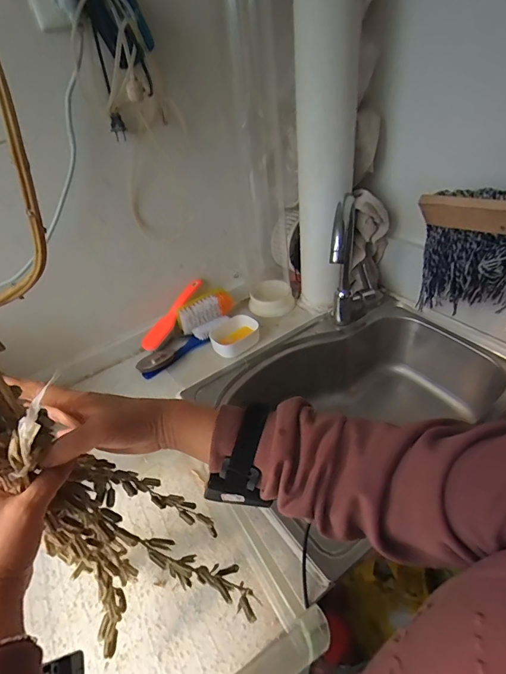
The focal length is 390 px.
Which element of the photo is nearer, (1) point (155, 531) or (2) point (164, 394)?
(1) point (155, 531)

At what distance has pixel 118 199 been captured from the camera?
0.711 m

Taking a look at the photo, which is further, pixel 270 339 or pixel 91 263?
pixel 270 339

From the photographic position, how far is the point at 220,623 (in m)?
0.471

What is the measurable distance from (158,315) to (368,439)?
2.102ft

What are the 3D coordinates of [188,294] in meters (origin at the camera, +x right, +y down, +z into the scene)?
(-0.145, -0.095, 0.881)

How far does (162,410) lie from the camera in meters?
0.373

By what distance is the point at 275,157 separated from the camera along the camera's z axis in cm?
75.6

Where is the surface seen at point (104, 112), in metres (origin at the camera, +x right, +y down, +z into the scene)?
(-0.236, -0.357, 0.626)

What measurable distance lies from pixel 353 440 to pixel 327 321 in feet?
1.864

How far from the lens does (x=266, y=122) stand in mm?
700

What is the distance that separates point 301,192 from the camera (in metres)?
0.775

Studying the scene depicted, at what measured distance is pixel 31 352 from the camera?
74.4cm

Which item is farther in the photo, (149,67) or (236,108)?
(236,108)

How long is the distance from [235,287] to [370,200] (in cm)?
36.1

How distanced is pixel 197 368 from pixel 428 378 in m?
0.511

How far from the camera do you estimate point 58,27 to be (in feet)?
1.783

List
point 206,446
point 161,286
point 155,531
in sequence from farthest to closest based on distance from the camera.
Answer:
point 161,286, point 155,531, point 206,446

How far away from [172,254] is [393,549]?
2.184 ft

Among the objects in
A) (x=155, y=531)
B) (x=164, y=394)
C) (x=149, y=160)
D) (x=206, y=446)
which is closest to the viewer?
(x=206, y=446)

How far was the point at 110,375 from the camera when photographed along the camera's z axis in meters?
0.813

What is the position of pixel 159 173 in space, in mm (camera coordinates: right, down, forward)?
(-168, -296, 710)

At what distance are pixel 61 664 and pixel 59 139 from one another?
66.7 cm
